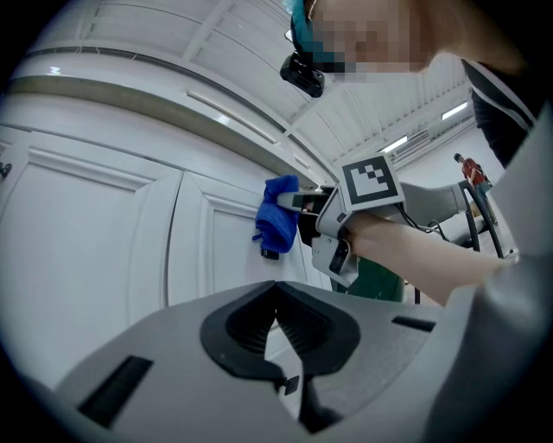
Question: Camera-to-pixel (x=232, y=194) range? I need it in millimeters. A rough figure will do.
Answer: 206mm

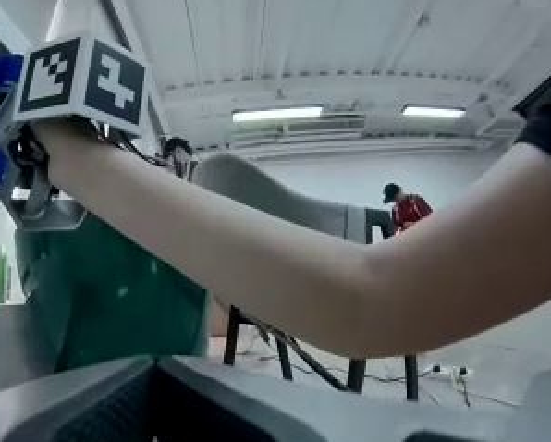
Question: Camera-to-pixel (x=69, y=294) range? I need it in millimeters. A rough figure will do.
Answer: 609mm

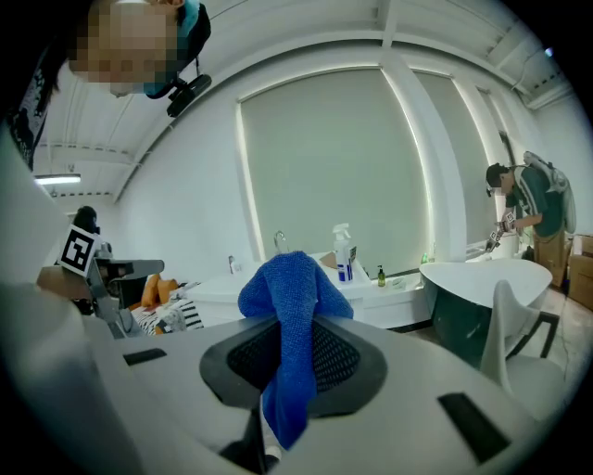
Question: Camera-to-pixel (x=202, y=314) range? I need it in millimeters. A rough figure will do.
Answer: 787mm

